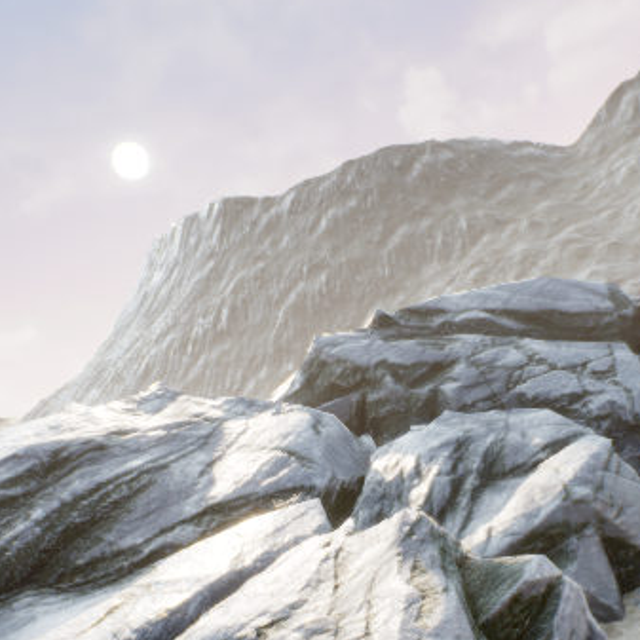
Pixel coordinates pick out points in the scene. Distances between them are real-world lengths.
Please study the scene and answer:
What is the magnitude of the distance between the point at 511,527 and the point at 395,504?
10.2 feet

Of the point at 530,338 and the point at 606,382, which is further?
the point at 530,338

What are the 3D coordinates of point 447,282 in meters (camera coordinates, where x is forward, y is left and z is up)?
(80.02, -16.76, 4.43)

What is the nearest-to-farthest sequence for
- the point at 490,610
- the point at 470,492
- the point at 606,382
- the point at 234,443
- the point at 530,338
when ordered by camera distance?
1. the point at 490,610
2. the point at 470,492
3. the point at 234,443
4. the point at 606,382
5. the point at 530,338

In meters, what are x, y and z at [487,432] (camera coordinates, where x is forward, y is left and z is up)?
(14.48, -4.11, -2.81)

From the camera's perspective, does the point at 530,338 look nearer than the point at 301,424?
No

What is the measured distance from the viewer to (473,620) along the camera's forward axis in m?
5.34

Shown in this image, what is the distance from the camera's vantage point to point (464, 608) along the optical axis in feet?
17.2

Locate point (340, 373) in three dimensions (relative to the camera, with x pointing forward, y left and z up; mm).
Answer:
(21806, -786, -2043)

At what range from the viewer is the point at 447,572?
601 centimetres

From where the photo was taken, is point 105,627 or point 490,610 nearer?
point 490,610

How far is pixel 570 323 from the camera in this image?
71.5 feet

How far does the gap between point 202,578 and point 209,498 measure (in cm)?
360

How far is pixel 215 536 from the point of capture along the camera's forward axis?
10.8m

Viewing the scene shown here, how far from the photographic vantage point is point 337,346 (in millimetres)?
22321

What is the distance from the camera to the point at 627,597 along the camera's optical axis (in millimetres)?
9822

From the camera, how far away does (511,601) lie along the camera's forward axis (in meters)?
5.75

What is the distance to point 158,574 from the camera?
9857 millimetres

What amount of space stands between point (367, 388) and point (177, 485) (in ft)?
29.3

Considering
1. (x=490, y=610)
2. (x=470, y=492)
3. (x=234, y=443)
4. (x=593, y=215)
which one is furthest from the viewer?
(x=593, y=215)

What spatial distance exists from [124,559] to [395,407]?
10.9 meters

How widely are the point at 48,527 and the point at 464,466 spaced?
8870 millimetres

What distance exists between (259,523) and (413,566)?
5.21 metres
